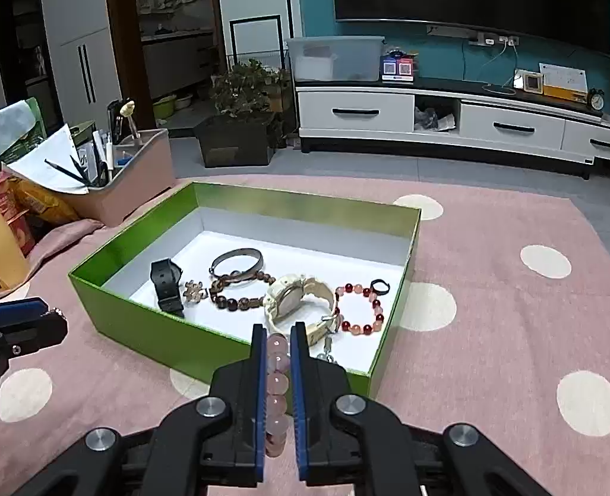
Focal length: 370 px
Quick one: depth of the spot at (x=235, y=160)?
185cm
From this vantage point, how far off is the spot at (x=527, y=43)?
153cm
Depth estimate for the spot at (x=336, y=130), please.
183cm
The spot at (x=179, y=113) vs the spot at (x=427, y=174), which is nearer the lens?
The spot at (x=427, y=174)
Can you tell how far the spot at (x=11, y=92) is from the camera?
263cm
How far do you reckon the spot at (x=148, y=13) is from the spot at (x=11, y=92)?
174cm
depth of the spot at (x=148, y=13)
315cm
